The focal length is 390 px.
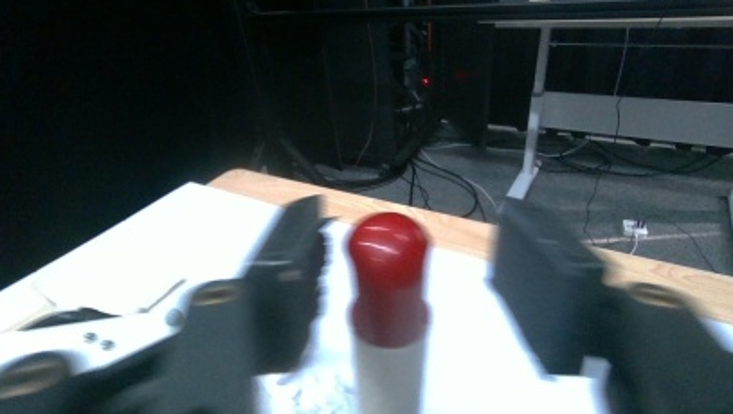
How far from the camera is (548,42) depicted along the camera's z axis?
56.74 inches

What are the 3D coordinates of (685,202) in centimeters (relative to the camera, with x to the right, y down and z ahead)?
(127.4, -1.8, 153.9)

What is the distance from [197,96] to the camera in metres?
1.29

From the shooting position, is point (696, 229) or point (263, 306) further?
point (696, 229)

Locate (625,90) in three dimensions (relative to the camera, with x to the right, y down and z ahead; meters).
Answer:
(1.124, -0.504, 1.673)

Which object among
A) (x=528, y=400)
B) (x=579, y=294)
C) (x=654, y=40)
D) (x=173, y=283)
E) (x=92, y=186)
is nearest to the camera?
(x=579, y=294)

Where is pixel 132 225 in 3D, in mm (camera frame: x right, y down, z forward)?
(-351, 28, 587)

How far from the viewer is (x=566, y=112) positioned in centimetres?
158.5

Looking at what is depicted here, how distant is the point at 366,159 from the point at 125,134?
1.05m

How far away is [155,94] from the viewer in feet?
3.70

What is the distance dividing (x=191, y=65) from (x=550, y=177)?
1538 millimetres

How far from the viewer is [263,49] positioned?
4.863 feet

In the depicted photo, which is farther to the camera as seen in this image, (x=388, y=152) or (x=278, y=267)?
(x=388, y=152)

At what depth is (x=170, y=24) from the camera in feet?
3.77

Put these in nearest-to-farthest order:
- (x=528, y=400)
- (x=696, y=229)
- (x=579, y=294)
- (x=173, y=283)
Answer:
(x=579, y=294) → (x=528, y=400) → (x=173, y=283) → (x=696, y=229)

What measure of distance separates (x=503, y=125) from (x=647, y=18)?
4.199ft

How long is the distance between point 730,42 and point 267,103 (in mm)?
1769

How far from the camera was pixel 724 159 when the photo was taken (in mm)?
1759

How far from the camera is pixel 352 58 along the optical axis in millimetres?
1540

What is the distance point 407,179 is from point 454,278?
4.965 feet

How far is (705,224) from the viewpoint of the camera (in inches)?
55.96

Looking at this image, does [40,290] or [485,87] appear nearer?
[40,290]

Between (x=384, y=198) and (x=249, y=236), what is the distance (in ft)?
4.17
